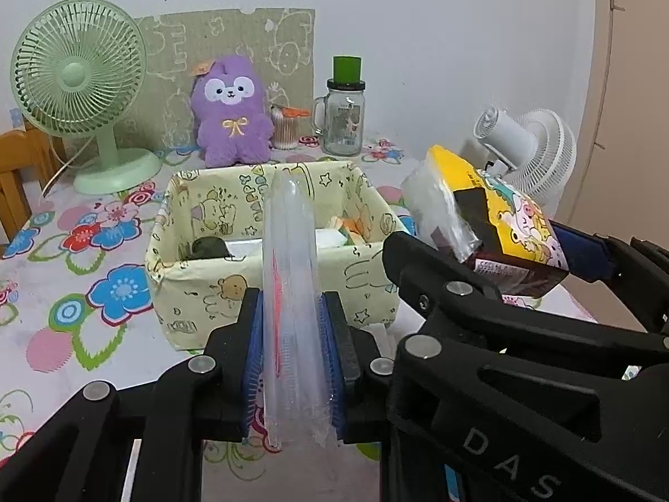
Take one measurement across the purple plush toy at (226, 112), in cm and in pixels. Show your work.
Real size: about 12.6 cm
Endpoints: (196, 117), (265, 106)
Apparent size = sqrt((265 - 196)^2 + (117 - 106)^2) = 70 px
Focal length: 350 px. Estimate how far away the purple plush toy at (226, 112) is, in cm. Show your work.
Depth = focal length * real size / apparent size = 350 * 12.6 / 70 = 63.0 cm
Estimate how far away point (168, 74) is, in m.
0.625
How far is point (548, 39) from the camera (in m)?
0.763
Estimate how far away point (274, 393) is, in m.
0.083
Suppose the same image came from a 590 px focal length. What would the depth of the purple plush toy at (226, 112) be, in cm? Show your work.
Depth = focal length * real size / apparent size = 590 * 12.6 / 70 = 106.2 cm
